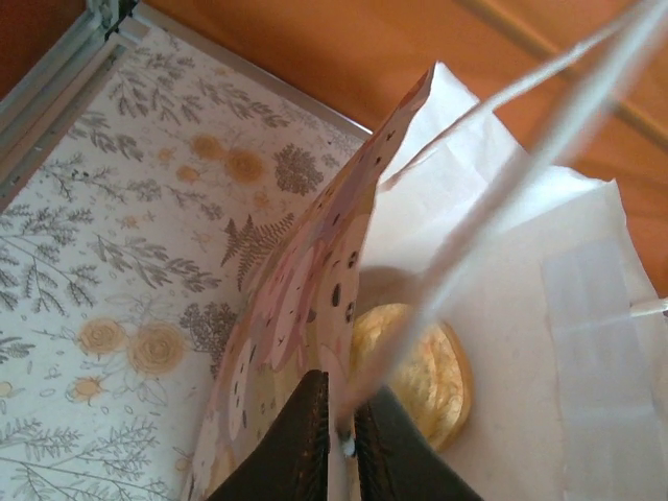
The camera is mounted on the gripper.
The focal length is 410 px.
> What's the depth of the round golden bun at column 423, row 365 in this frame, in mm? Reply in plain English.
The camera sees the round golden bun at column 423, row 365 at a depth of 230 mm.
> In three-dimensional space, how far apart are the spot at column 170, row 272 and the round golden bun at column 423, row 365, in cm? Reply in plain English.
Measured point to point, the spot at column 170, row 272 and the round golden bun at column 423, row 365 are 22.8 cm apart.
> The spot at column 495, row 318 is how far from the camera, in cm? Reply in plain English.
Measured from the camera, the spot at column 495, row 318 is 23.4 cm away.
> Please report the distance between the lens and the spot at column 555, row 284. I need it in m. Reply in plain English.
Relative to the camera, the spot at column 555, row 284 sits at a depth of 0.207 m.
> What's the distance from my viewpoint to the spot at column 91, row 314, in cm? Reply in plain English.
In camera coordinates, the spot at column 91, row 314 has a depth of 31.0 cm.
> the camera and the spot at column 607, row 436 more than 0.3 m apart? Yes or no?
no
